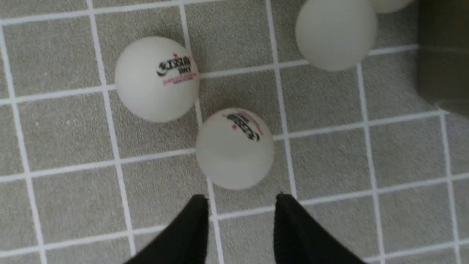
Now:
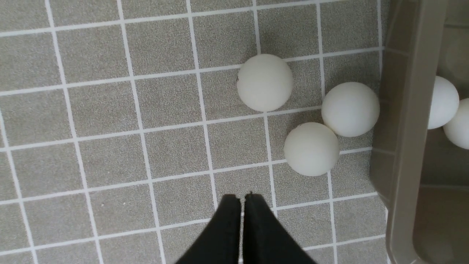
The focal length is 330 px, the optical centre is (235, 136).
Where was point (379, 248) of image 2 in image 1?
[438, 199]
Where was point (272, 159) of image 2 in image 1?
[279, 60]
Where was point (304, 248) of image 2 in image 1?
[330, 197]
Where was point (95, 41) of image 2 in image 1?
out of view
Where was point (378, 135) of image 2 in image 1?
[430, 19]
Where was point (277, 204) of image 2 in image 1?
[289, 129]
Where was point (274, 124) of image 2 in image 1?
[281, 8]
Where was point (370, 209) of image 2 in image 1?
[422, 138]
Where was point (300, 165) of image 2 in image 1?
[324, 44]
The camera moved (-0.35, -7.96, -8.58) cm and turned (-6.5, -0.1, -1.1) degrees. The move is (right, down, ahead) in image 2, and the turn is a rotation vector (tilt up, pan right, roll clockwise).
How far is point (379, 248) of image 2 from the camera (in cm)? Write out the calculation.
In image 1: (438, 199)
Lens distortion: small
Corrected for the turn = (438, 199) rotated by (6.5, 0.1, 1.1) degrees = (435, 165)
Shift in y = 165 − 248 = -83 px
Pixels from centre = 165 − 136 = 29 px
Depth = (focal length × move down − pixels from centre × move ahead) / shift = (330 × (-7.96) − 29 × (-8.58)) / (-83) = (-2626.8 − (-248.82)) / (-83) = -2377.98 / (-83) = 28.7 cm
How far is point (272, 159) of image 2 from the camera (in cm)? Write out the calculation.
In image 1: (279, 60)
Lens distortion: small
Corrected for the turn = (279, 60) rotated by (6.5, 0.1, 1.1) degrees = (283, 20)
Shift in y = 20 − 159 = -139 px
Pixels from centre = 20 − 136 = -116 px
Depth = (focal length × move down − pixels from centre × move ahead) / shift = (330 × (-7.96) − (-116) × (-8.58)) / (-139) = (-2626.8 − 995.28) / (-139) = -3622.08 / (-139) = 26.1 cm
